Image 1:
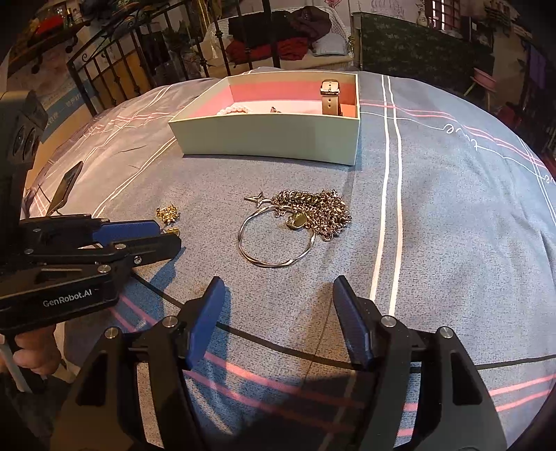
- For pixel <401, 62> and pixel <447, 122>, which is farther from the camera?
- pixel <401, 62>
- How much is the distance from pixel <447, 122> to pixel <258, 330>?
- 0.34 meters
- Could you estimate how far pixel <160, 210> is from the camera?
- 0.17 meters
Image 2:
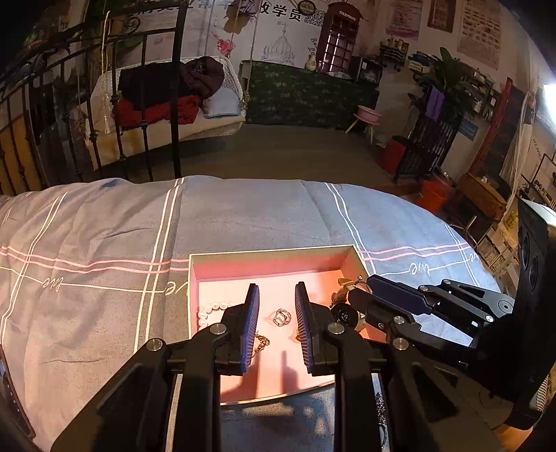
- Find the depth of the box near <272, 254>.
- 0.23 meters
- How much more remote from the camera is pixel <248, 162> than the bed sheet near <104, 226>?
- 1.23 meters
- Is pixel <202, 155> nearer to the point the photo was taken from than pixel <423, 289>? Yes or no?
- no
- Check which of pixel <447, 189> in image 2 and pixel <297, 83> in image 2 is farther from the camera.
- pixel <297, 83> in image 2
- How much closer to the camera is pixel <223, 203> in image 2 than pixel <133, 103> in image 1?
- 0.18 meters
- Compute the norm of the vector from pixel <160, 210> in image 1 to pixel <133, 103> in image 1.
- 0.67 meters
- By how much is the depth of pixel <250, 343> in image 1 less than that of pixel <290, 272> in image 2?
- 0.17 meters
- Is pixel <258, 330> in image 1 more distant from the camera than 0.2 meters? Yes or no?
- no
